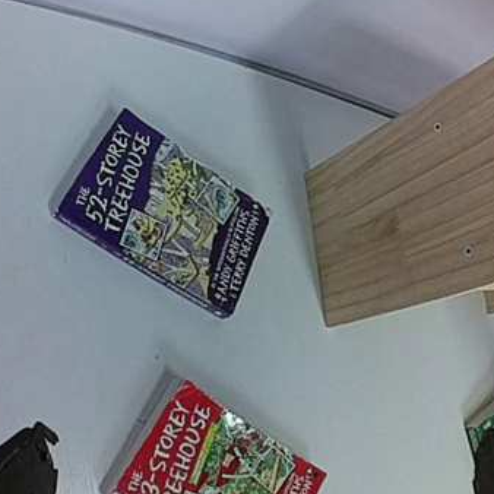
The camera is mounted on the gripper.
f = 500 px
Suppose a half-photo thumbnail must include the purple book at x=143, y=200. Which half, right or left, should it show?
left

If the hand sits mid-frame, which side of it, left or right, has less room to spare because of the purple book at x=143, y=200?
left

